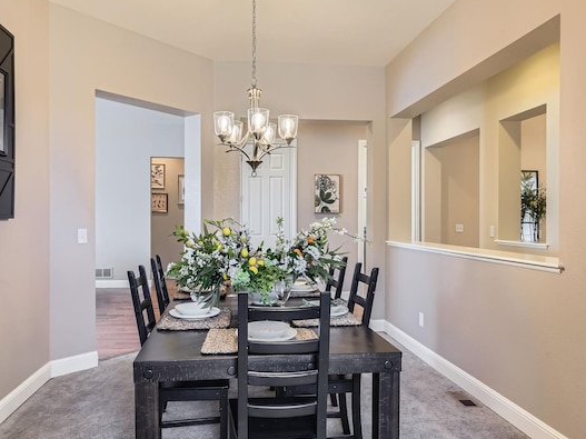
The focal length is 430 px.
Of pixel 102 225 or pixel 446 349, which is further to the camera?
pixel 102 225

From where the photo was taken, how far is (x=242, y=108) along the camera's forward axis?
4.53 m

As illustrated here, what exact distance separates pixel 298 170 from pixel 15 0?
383cm

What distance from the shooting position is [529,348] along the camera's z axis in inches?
98.6

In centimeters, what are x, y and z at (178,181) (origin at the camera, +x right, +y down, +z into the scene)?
(-218, -72, 800)

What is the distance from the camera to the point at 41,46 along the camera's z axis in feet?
10.4

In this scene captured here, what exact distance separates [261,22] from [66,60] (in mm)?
1631

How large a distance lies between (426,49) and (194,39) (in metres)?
2.11

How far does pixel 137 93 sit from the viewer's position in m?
3.82

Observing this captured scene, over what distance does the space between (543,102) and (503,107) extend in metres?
0.54

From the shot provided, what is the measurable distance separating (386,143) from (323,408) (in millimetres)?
3555

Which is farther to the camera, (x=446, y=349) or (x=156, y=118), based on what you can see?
(x=156, y=118)

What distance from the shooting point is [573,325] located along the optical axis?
7.15 ft

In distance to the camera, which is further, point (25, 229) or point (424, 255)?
point (424, 255)

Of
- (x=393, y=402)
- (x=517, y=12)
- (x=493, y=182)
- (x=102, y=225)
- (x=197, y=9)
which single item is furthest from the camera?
(x=102, y=225)

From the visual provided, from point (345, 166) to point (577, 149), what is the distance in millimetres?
3996

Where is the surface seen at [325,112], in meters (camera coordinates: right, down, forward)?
(0.35, -1.16, 4.66)

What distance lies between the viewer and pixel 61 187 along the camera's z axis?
334 centimetres

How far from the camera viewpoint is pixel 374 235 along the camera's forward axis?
4712mm

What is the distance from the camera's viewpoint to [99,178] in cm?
737

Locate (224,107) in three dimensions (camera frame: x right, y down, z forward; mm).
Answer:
(-736, -1194, 4510)

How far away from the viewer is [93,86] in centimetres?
353

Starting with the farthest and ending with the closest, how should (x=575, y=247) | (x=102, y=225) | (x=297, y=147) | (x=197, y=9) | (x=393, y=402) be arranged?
(x=102, y=225)
(x=297, y=147)
(x=197, y=9)
(x=575, y=247)
(x=393, y=402)
